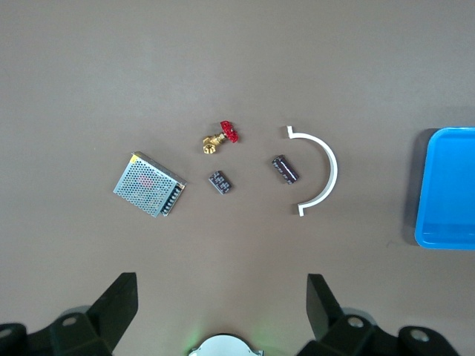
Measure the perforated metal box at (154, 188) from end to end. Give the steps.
Physical span ≈ 12.7 cm
Endpoints: (124, 170), (175, 201)
Apparent span = √((175 − 124)² + (201 − 170)²) = 60 px
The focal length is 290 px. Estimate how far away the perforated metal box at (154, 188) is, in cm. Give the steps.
Depth = focal length × physical span ÷ apparent span = 290 × 12.7 ÷ 60 = 61.4 cm
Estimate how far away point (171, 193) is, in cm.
63.0
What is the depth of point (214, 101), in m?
0.613
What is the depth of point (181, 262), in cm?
69.5
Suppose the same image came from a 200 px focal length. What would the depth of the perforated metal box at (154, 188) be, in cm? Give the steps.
Depth = focal length × physical span ÷ apparent span = 200 × 12.7 ÷ 60 = 42.3 cm
